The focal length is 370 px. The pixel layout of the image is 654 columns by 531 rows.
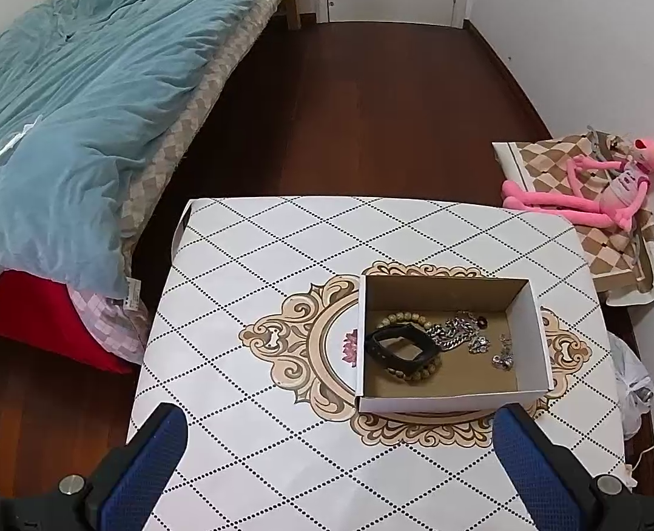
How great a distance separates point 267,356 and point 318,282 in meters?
0.106

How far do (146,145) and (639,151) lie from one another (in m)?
1.007

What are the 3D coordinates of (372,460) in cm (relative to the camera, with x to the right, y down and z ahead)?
(4.3, 18.6, 32.0)

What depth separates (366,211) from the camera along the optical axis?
0.493 metres

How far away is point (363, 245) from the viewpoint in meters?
0.461

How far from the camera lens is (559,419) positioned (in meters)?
0.321

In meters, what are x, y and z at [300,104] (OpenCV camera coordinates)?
(-0.114, -0.670, 1.442)

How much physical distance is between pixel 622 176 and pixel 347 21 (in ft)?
6.598

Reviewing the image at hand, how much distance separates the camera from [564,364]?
0.355m

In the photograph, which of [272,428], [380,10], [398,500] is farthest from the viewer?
[380,10]

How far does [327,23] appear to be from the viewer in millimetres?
2031

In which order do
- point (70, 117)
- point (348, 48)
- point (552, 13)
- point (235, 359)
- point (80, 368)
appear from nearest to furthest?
point (235, 359) → point (70, 117) → point (80, 368) → point (552, 13) → point (348, 48)

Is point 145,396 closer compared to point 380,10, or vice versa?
point 145,396

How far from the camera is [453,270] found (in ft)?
1.425

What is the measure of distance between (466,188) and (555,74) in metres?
0.612

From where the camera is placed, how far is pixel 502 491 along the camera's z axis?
0.287 m

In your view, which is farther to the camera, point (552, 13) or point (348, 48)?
point (348, 48)

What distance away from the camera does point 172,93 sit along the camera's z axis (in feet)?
2.015

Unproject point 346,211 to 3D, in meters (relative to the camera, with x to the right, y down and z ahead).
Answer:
(0.026, -0.073, 0.496)

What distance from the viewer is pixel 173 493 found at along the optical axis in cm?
30.4

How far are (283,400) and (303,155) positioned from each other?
1.031m

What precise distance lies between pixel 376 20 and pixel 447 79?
86.8 cm

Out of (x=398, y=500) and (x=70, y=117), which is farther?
(x=70, y=117)
